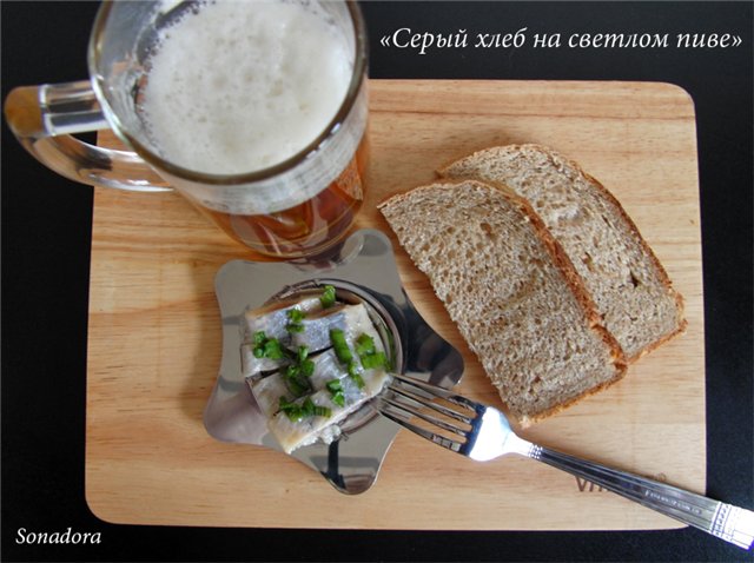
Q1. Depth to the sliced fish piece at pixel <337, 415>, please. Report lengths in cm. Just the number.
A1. 47.4

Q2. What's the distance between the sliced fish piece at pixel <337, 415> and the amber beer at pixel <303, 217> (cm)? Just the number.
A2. 9.9

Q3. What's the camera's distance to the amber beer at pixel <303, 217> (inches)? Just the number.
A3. 17.1

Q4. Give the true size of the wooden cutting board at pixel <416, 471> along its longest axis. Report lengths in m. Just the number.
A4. 0.315

